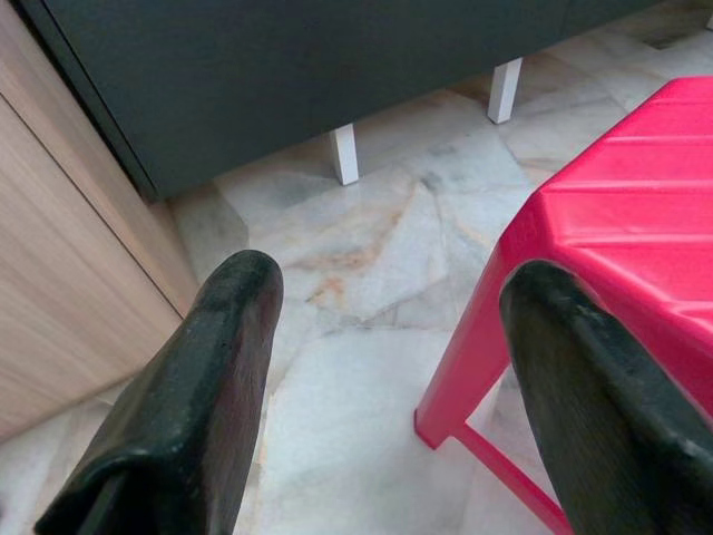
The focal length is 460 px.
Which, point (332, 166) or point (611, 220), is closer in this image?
point (611, 220)

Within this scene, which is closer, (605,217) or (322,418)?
(605,217)

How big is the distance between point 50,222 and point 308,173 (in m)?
0.623

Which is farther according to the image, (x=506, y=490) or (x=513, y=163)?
(x=513, y=163)

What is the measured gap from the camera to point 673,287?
9.57 inches

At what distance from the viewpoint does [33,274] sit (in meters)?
0.455

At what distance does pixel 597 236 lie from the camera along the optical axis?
0.270 meters

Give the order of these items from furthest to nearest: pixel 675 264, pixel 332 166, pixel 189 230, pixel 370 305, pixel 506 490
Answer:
pixel 332 166, pixel 189 230, pixel 370 305, pixel 506 490, pixel 675 264

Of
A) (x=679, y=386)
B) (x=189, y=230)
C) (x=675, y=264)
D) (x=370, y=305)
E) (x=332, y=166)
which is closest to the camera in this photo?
(x=679, y=386)

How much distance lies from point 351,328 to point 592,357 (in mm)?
701

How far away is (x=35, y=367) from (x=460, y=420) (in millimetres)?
518

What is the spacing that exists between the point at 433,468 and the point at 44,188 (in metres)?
0.564

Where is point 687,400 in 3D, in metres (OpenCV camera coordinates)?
(0.044, 0.018, 0.059)

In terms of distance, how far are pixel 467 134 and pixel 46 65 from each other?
2.698 feet

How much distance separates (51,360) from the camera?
549 millimetres

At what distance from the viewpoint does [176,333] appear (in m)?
0.069

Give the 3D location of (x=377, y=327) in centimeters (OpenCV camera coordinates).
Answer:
(2.9, 9.9, 75.9)

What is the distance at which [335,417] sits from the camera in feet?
2.203

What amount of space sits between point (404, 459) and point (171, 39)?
2.032 feet

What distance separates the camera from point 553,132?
1.026 metres

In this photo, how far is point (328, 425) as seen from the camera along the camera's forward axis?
66.5cm

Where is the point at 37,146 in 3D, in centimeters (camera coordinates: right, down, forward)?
(-27.1, -10.3, 37.4)

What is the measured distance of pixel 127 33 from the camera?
19.67 inches
